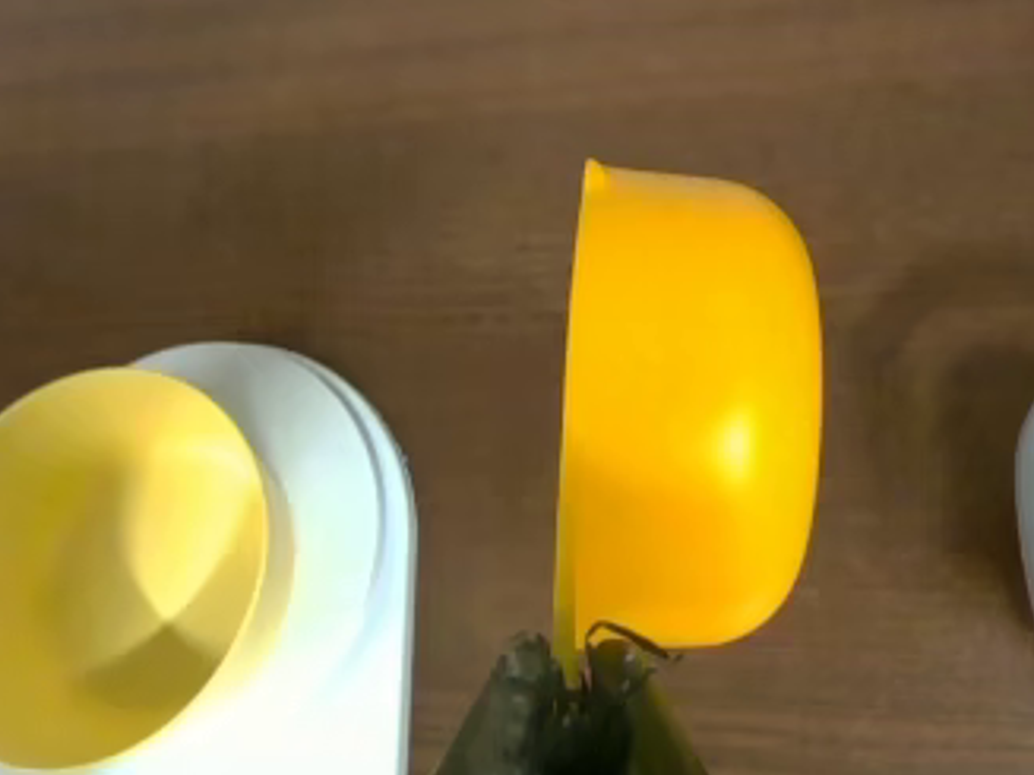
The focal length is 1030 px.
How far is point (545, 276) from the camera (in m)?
0.413
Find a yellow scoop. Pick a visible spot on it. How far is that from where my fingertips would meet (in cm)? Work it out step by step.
Where the fingertips would meet: pixel (580, 689), depth ≈ 9.5 cm
Yellow scoop: pixel (694, 365), depth ≈ 10.0 cm
Forward = object depth − fingertip depth = 10.0 − 9.5 = 0.5 cm
Right of the fingertips ≈ 1.1 cm
Down from the fingertips ≈ -3.0 cm
Distance = √(forward² + right² + down²) = √(0.5² + 1.1² + (-3.0)²) = 3.2 cm
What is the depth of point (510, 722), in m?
0.074
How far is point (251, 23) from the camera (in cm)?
48.9
